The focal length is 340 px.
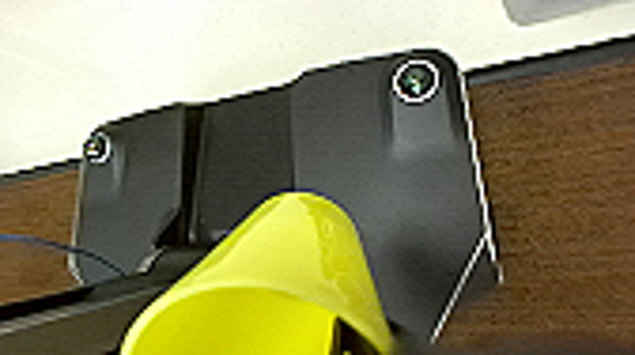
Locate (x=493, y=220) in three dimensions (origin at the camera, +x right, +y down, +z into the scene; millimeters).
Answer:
(223, 55, 431)

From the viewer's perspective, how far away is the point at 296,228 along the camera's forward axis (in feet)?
0.422

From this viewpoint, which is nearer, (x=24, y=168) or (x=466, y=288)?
(x=466, y=288)

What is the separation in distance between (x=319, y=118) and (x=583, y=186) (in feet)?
1.514

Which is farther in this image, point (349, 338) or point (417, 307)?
point (417, 307)

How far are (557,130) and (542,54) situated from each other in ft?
0.484

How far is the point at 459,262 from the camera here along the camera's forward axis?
0.381 metres

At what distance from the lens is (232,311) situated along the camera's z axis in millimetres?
124

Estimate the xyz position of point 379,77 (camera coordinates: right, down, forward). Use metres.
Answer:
(0.084, -0.133, 0.452)

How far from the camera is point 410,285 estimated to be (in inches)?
15.53

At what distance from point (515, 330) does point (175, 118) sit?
26.79 inches

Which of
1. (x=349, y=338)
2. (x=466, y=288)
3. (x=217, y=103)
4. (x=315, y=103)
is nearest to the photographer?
(x=349, y=338)

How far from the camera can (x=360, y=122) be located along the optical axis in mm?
452

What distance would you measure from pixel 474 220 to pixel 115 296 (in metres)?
0.355

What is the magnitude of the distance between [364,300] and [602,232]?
25.41 inches

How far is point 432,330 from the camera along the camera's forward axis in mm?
371

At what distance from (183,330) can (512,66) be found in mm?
707

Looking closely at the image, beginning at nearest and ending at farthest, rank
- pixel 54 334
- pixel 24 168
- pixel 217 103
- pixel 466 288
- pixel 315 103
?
pixel 54 334 < pixel 466 288 < pixel 315 103 < pixel 217 103 < pixel 24 168

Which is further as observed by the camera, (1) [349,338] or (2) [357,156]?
(2) [357,156]

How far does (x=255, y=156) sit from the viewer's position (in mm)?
538

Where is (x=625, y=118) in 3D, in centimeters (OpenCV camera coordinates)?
(49.9, -9.5, 55.0)

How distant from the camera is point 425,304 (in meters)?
0.383

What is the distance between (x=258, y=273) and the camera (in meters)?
0.090
